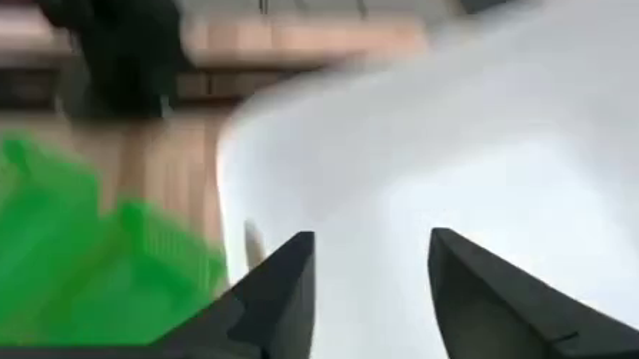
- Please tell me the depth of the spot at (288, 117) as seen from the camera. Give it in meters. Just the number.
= 0.23
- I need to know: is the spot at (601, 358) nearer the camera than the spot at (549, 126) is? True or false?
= true
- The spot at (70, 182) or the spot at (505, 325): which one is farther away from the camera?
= spot at (70, 182)
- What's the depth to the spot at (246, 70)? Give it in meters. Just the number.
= 0.60
